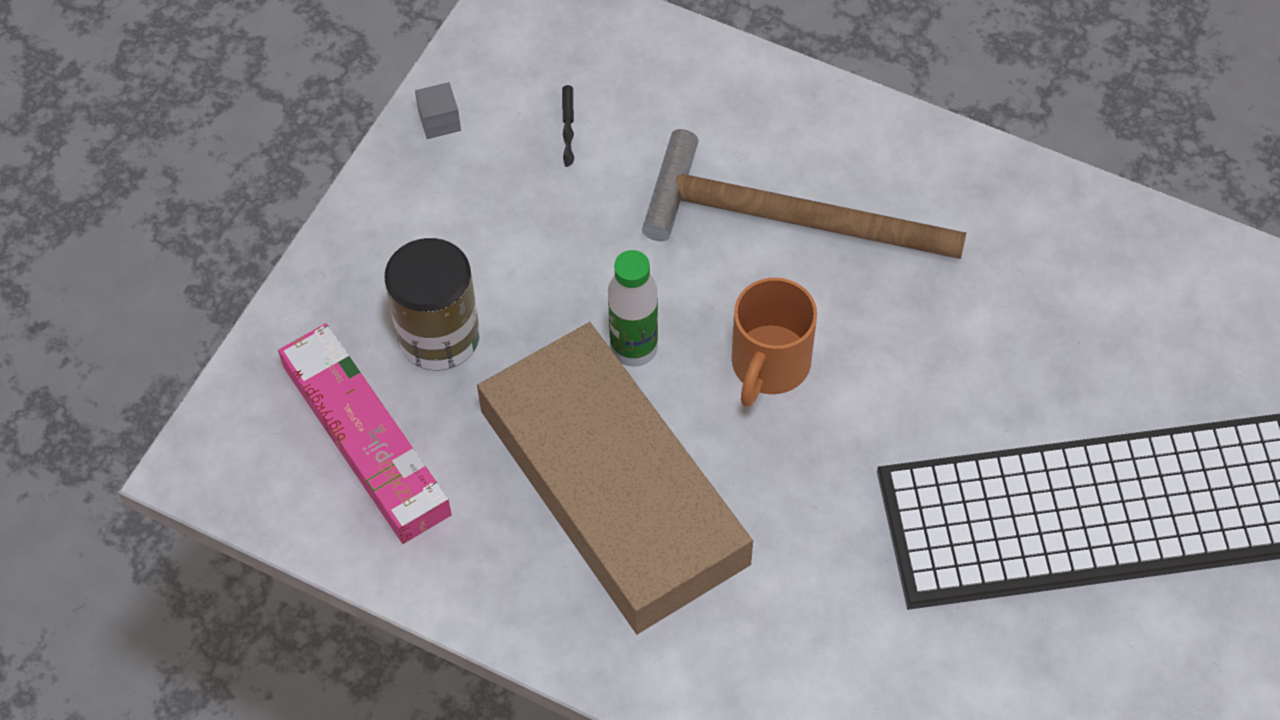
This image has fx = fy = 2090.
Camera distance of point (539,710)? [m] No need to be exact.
2.4 m
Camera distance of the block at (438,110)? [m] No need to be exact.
2.0 m
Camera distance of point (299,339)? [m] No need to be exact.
1.8 m
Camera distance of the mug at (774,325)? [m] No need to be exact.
1.9 m
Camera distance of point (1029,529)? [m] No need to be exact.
1.8 m
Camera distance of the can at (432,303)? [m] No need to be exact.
1.8 m
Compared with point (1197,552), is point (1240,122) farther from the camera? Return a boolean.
true
